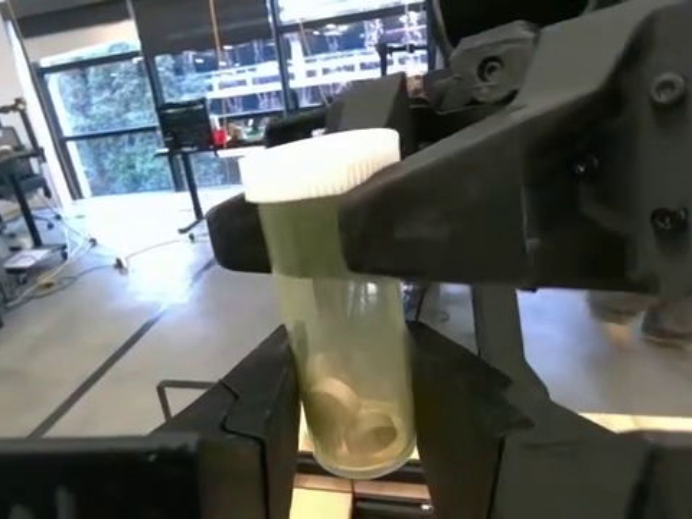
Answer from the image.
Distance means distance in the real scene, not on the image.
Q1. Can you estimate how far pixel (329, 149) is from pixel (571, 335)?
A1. 2.43m.

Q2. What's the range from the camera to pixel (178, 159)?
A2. 4.28m.

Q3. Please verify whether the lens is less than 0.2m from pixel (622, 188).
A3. Yes.

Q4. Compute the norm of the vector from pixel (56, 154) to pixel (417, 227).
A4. 5.48m.

